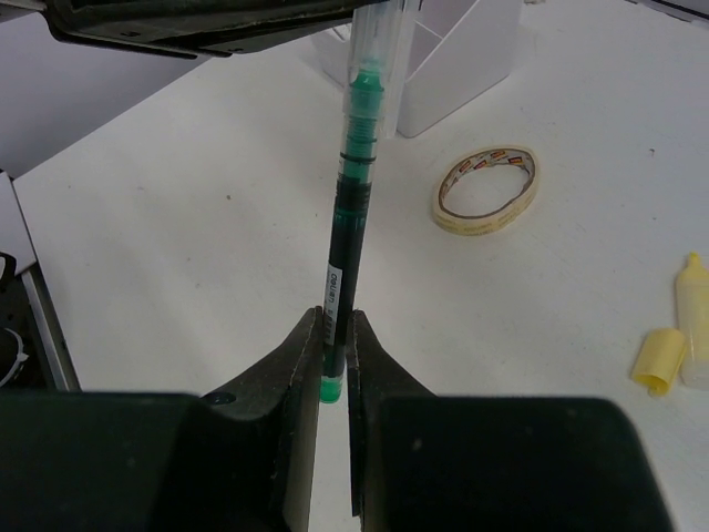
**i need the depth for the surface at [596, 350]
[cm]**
Around 31.1 cm

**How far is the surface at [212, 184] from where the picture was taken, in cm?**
Around 47.8 cm

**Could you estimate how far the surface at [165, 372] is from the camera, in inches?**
Around 14.7 in

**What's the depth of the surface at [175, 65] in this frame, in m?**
Around 0.626 m

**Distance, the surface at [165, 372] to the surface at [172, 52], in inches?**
Around 11.8 in

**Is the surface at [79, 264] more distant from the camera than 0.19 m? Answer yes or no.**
Yes

